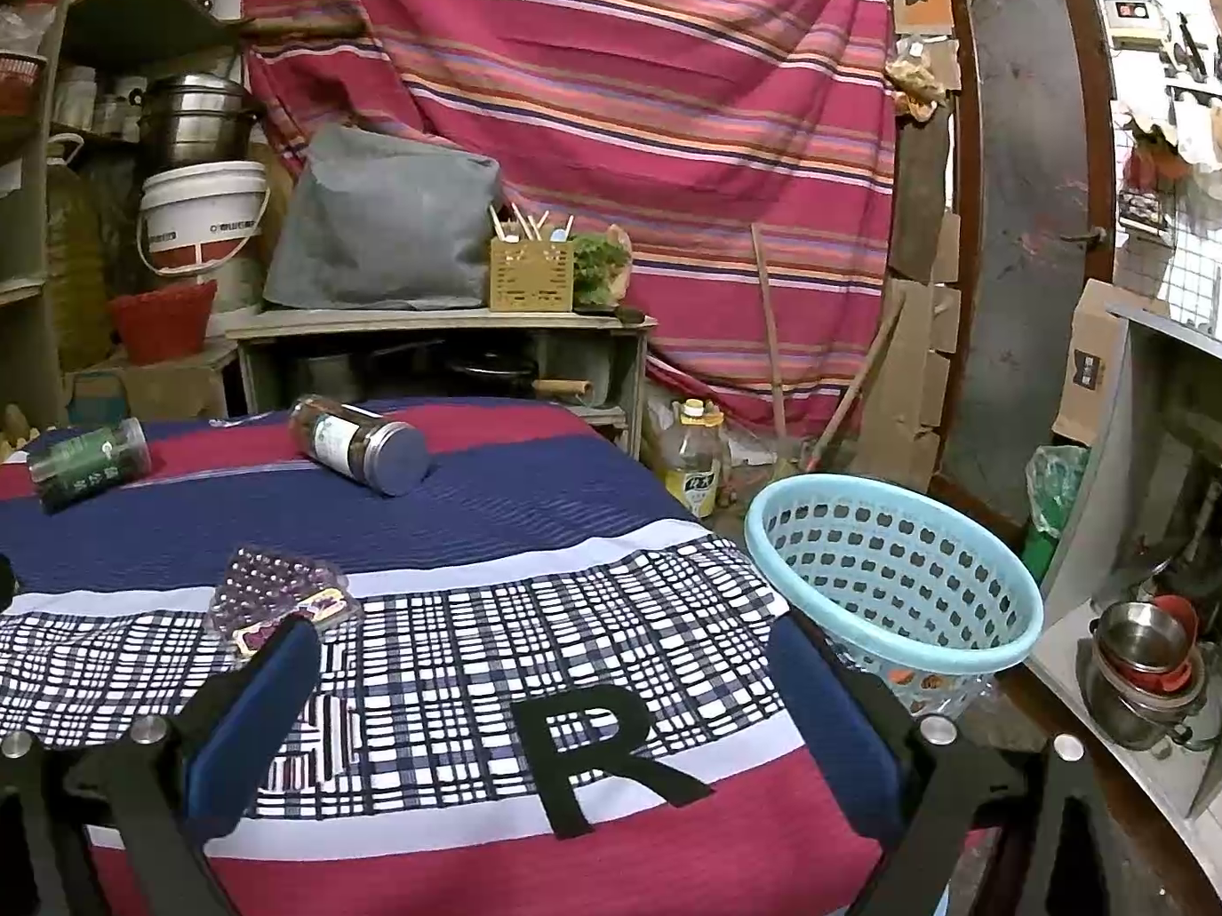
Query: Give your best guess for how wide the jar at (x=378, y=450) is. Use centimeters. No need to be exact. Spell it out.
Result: Five centimetres.
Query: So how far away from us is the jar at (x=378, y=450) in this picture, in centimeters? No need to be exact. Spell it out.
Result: Forty centimetres.
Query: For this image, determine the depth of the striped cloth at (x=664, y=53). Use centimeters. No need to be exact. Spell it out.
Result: One hundred seven centimetres.
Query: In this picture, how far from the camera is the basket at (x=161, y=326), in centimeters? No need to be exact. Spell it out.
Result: Seventy-six centimetres.
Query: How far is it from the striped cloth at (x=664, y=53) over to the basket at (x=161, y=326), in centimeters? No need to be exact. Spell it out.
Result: One hundred twenty-seven centimetres.
